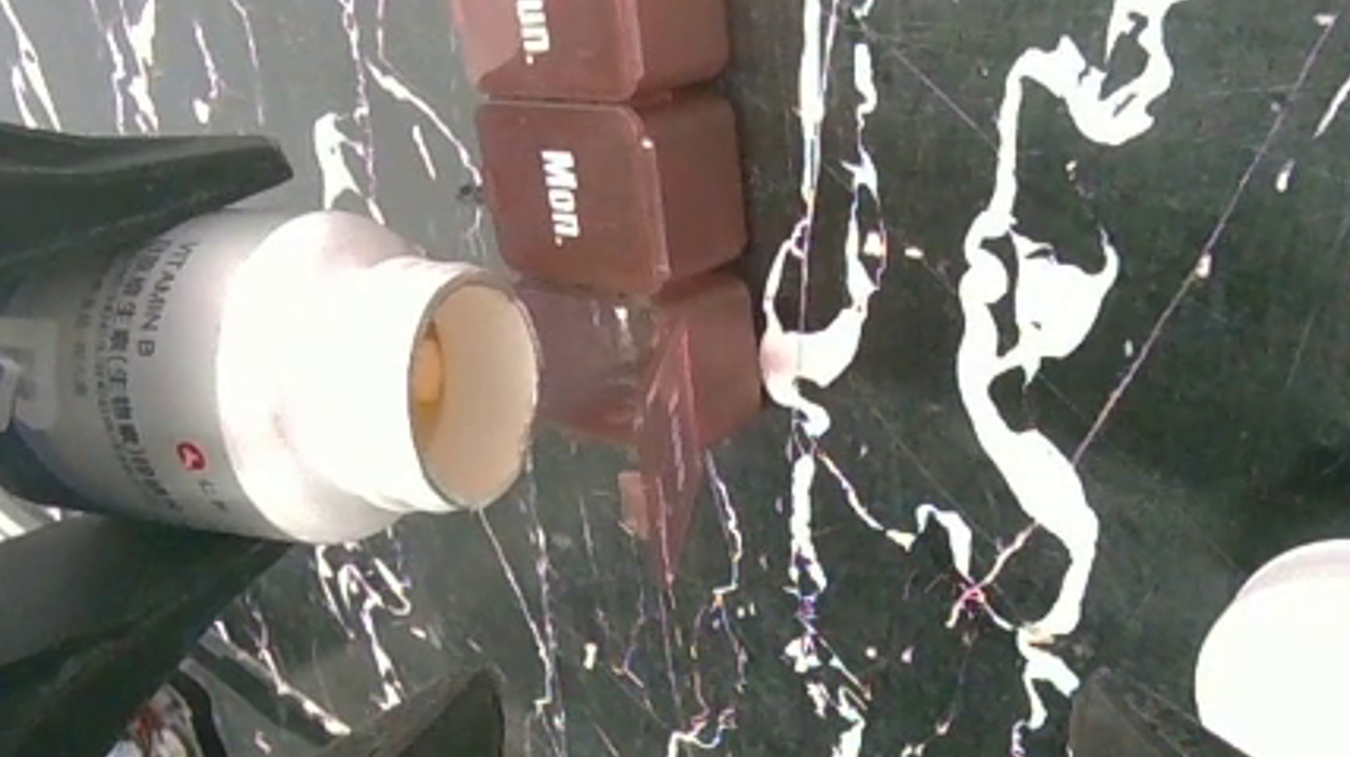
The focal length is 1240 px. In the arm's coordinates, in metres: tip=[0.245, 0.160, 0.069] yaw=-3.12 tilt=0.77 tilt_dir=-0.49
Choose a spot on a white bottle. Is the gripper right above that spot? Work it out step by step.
White bottle: pixel (263, 376)
Going straight down, the gripper lands at: (1028, 523)
Offset right in the image ≈ -0.075 m
Offset up in the image ≈ 0.027 m
Image right, in the arm's axes = (cos(yaw), sin(yaw)) = (cos(-3.12), sin(-3.12)) = (-1.000, -0.022)
Image up, in the arm's axes = (-sin(yaw), cos(yaw)) = (0.022, -1.000)
Move = offset right * image right + offset up * image up = -0.075 * (-1.000, -0.022) + 0.027 * (0.022, -1.000) = (0.076, -0.025) m
Target = tip + move = (0.245, 0.160) + (0.076, -0.025) = (0.321, 0.135) m
Distance to move = sqrt(0.076^2 + (-0.025)^2) = 0.080 m
Lined up (within 0.02 m)? 0.080 >= 0.02, so no
